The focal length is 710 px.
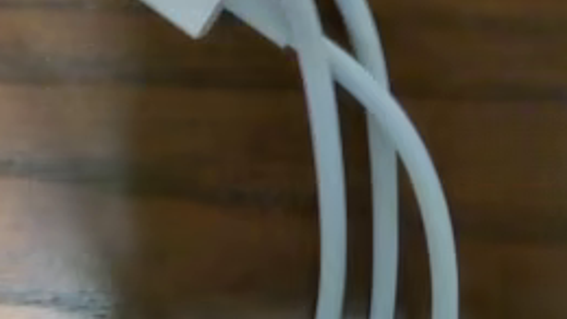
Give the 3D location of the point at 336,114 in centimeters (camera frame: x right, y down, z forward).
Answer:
(0.7, -0.5, 8.6)

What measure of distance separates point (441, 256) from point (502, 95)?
21 millimetres

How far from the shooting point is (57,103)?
0.088m

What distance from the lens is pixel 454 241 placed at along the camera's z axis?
8.8 centimetres

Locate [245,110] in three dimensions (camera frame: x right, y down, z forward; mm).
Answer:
(-4, -6, 87)

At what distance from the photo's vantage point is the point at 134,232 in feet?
0.299

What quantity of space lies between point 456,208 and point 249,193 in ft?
0.085

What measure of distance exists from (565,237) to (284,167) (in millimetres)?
36

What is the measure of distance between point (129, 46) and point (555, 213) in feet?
0.182

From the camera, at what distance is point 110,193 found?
9.0cm

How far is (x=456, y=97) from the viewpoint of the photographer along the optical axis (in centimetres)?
8.4

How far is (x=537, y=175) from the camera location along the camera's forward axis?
0.085 m

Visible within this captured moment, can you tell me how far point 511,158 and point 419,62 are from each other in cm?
1.6

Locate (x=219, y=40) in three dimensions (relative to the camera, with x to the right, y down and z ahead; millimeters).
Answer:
(-7, -14, 85)

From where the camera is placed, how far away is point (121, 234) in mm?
91

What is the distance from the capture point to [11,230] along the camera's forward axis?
9.2 cm

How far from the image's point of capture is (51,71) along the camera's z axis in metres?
0.087

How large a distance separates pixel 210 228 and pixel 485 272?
0.116 ft
